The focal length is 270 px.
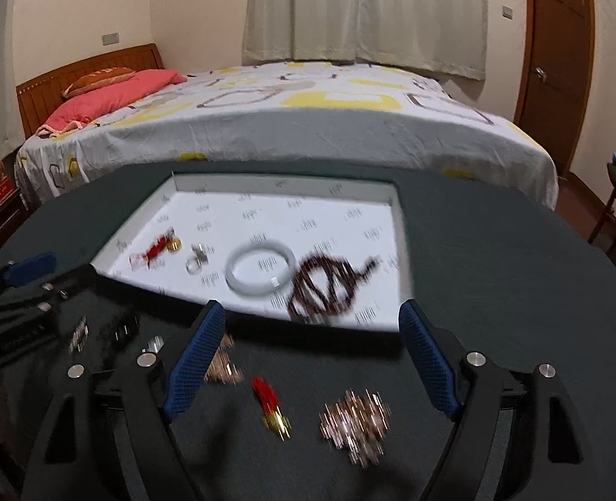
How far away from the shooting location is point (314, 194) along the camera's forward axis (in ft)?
1.160

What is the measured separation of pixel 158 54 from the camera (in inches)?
61.49

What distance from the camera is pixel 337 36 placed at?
1.332 meters

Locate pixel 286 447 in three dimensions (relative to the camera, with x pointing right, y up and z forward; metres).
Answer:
(-0.015, -0.132, 0.146)

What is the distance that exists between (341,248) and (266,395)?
168mm

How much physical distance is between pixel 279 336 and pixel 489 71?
2134 millimetres

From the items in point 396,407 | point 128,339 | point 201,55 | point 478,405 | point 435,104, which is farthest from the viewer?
point 201,55

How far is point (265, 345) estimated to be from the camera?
206 millimetres

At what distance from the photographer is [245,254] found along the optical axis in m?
0.283

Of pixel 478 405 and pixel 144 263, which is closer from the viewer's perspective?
pixel 478 405

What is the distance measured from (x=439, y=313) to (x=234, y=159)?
0.489 meters

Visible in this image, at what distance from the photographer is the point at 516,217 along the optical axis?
1.104ft

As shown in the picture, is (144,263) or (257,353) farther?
(144,263)

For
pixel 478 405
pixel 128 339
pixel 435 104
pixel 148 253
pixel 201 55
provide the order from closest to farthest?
pixel 478 405 < pixel 128 339 < pixel 148 253 < pixel 435 104 < pixel 201 55

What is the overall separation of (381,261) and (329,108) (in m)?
0.348

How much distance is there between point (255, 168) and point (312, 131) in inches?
5.16

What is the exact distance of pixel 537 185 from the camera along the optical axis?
0.435 meters

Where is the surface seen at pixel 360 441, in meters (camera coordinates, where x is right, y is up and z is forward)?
(0.032, -0.123, 0.141)

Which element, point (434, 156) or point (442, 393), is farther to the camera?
point (434, 156)

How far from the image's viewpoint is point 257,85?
816 mm

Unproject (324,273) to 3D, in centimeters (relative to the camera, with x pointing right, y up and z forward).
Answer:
(1.6, -2.2, 25.8)

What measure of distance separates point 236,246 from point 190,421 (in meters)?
0.188

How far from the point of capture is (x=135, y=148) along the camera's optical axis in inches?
22.80
